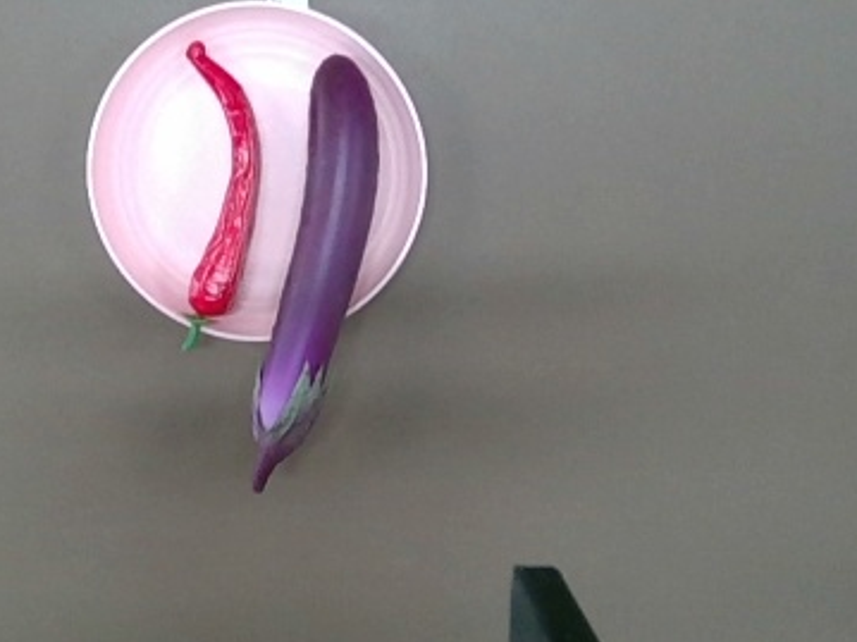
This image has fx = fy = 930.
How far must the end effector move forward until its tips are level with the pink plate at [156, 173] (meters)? 0.393 meters or so.
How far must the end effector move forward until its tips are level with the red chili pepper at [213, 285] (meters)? 0.380 meters or so.
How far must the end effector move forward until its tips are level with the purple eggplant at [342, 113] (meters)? 0.335 meters or so.
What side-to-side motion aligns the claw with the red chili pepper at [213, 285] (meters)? My estimate is 0.040 meters to the left.
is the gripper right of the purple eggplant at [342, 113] no
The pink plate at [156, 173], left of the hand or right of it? Left, no doubt.
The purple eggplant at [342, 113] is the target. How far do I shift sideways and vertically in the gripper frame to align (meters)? Move 0.033 meters to the right and 0.099 meters up.
